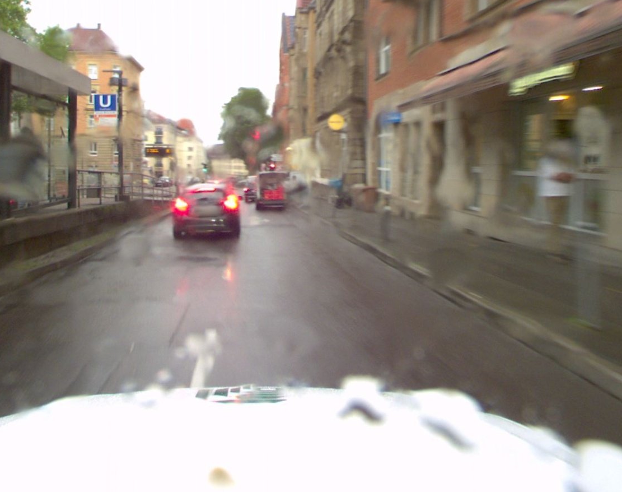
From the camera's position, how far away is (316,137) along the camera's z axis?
39.7 m

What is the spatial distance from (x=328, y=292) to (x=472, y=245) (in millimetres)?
4245

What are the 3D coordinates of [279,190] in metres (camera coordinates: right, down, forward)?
(-1.78, -2.88, 27.85)

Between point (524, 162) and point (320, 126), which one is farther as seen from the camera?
point (320, 126)

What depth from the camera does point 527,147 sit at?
1153cm

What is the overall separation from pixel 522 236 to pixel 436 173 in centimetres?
532

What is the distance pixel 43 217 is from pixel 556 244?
28.5 ft

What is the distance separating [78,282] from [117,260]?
2.39m

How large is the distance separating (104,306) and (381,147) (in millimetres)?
17257

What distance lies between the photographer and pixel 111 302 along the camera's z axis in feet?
22.2

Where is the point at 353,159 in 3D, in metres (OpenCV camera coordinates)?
(1.90, -4.15, 26.30)

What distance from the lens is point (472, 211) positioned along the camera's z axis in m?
13.1

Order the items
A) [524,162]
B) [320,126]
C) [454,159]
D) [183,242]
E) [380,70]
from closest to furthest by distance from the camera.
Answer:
[524,162] < [183,242] < [454,159] < [380,70] < [320,126]

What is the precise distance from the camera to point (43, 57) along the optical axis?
8.94m

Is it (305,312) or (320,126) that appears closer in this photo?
(305,312)

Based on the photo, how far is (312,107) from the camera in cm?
4328

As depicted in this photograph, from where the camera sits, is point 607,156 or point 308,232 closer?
point 607,156

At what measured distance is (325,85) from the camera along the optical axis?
113 ft

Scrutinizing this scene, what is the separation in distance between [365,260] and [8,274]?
626 centimetres

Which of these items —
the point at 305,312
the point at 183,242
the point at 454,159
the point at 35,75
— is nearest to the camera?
the point at 305,312

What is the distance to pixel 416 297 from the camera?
755cm

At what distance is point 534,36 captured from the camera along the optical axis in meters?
9.40

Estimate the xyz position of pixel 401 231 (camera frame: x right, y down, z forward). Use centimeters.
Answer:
(216, -40, 1404)
